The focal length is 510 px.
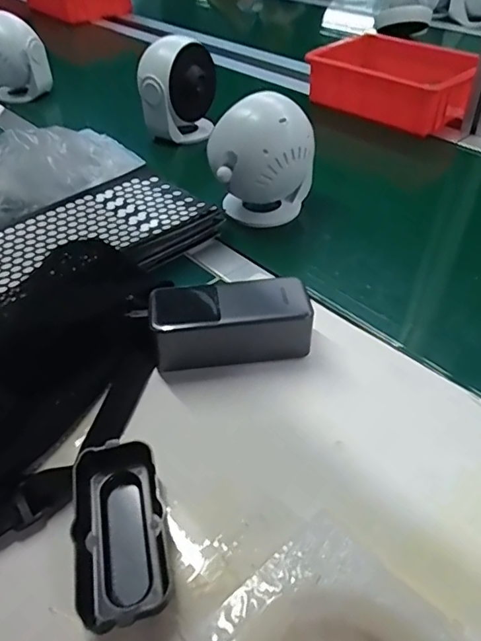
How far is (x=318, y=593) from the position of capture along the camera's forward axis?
0.263 m

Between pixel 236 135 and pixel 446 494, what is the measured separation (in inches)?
15.00

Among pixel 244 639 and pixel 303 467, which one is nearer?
pixel 244 639

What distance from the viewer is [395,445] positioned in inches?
14.50

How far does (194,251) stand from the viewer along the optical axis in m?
0.549

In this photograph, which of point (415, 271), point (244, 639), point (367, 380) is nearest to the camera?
point (244, 639)

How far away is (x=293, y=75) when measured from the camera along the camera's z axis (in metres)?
1.098

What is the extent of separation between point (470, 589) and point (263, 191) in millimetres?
397

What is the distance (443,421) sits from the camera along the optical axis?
1.245 feet

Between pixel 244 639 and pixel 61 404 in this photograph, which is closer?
pixel 244 639

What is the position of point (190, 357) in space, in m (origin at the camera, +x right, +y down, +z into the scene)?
(-0.041, 0.030, 0.421)

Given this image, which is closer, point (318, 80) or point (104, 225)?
point (104, 225)

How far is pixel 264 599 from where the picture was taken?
0.261 metres

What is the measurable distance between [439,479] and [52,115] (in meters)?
0.865

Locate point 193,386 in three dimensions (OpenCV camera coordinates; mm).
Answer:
(-39, 54, 418)

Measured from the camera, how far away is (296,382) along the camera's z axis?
1.367 feet

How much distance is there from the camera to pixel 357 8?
1.727 metres

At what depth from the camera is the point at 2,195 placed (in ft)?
1.753

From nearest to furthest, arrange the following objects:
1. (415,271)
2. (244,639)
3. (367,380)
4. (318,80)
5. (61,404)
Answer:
(244,639) → (61,404) → (367,380) → (318,80) → (415,271)

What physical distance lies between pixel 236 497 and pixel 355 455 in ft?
0.297

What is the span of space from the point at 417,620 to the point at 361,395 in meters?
0.176

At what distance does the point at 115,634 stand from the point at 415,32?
4.060 feet

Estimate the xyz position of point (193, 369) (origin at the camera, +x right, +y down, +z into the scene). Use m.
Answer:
(-0.039, 0.041, 0.428)
